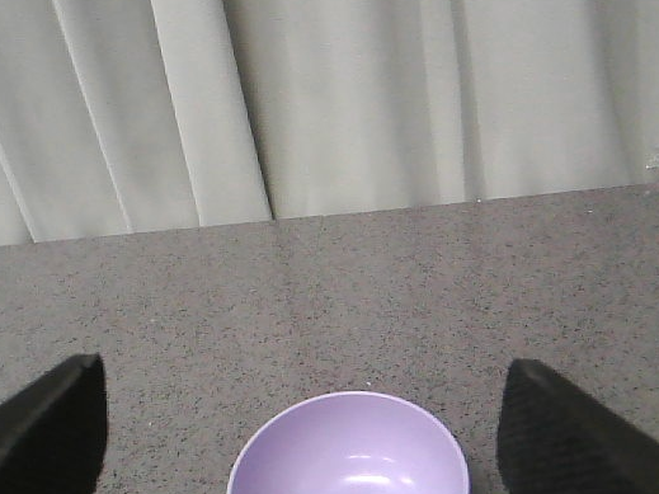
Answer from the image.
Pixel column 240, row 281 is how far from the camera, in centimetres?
That's 67 cm.
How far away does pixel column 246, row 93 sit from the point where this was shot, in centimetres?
It's 72 cm away.
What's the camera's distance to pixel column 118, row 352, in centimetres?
About 58 cm from the camera.
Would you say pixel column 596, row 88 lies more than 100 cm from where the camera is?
nope
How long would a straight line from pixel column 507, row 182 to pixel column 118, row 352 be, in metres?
The distance is about 0.47 m.
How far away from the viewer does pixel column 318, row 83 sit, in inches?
Roughly 28 in.
